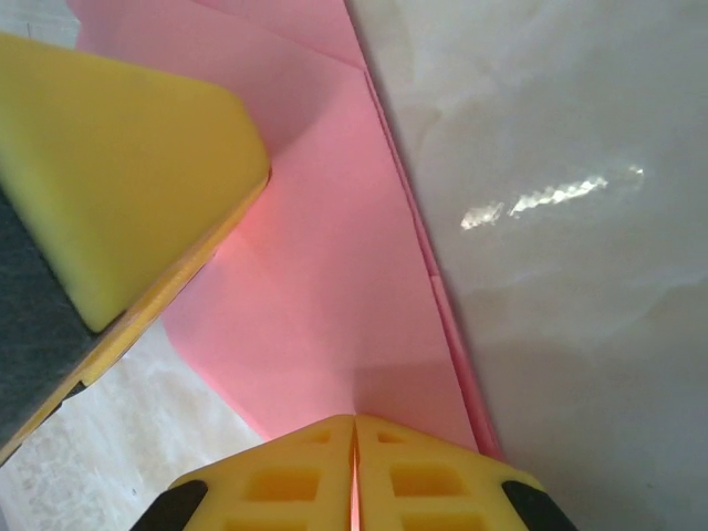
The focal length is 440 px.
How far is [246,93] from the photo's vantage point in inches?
3.63

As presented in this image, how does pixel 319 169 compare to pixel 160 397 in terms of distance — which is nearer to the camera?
pixel 319 169

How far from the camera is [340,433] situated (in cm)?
8.0

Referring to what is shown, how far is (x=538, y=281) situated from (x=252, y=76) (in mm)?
69

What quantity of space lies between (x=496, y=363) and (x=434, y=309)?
14 mm

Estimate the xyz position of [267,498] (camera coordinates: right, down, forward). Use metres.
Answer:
(-0.014, 0.037, 0.071)

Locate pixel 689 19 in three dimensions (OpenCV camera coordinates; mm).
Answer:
(37, -28, 48)

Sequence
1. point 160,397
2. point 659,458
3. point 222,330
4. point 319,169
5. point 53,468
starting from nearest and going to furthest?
point 659,458
point 319,169
point 222,330
point 160,397
point 53,468

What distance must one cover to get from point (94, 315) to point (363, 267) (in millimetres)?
49

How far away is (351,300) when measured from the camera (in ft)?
0.290

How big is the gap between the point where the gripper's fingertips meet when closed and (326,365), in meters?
0.016

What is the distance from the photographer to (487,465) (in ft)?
0.222

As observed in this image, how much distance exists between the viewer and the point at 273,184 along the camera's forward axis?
0.094 meters

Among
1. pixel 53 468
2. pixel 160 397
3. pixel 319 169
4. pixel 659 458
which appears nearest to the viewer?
pixel 659 458

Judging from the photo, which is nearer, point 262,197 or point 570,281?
point 570,281

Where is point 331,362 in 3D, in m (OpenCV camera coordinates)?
(-0.005, 0.020, 0.097)

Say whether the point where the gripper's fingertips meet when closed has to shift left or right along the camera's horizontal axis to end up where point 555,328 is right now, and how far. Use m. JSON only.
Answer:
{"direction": "right", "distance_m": 0.030}

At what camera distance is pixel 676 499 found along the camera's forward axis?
0.198ft

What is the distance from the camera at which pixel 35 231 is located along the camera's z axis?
43mm

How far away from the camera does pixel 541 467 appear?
0.072m

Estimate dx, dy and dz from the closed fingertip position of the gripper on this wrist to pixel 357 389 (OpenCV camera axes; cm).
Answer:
(0.0, -1.0, 0.0)

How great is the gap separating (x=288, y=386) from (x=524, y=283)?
6.5 cm

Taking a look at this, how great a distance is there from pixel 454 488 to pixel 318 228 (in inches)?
2.09

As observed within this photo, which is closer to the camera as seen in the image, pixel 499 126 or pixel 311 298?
pixel 499 126

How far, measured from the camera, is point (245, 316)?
11.2 cm

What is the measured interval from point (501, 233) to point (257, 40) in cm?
6.2

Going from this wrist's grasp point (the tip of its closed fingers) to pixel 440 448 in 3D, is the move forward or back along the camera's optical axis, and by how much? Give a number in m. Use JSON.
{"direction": "back", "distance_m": 0.020}
